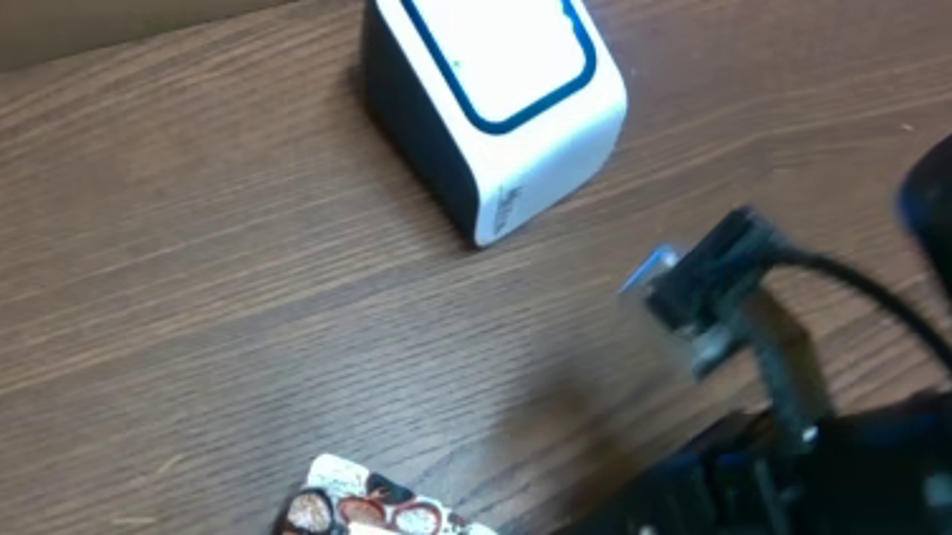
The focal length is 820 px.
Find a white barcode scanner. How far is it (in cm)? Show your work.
Location: (496, 89)
Edges: (385, 127), (584, 8)
Span in the image = √((584 − 385)² + (127 − 8)²) = 232 px
Physical span ≈ 10.5 cm
Depth = focal length × physical span / span in the image = 820 × 10.5 / 232 = 37.1 cm
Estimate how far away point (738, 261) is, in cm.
25.8
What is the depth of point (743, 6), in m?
0.47
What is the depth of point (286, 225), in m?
0.40
